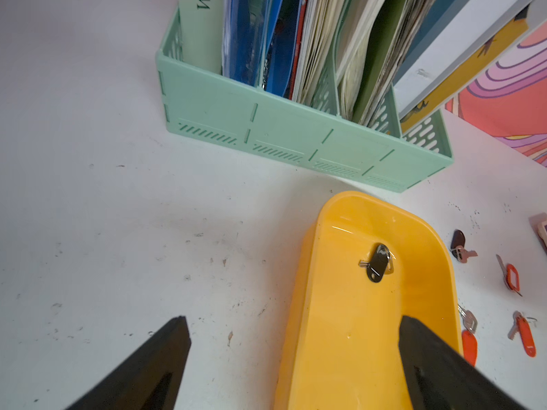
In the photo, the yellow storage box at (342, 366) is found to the right of the gripper.
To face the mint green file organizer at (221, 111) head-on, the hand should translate 6.8 cm to the left and 6.0 cm up.
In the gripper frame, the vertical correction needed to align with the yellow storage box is 15.4 cm down.
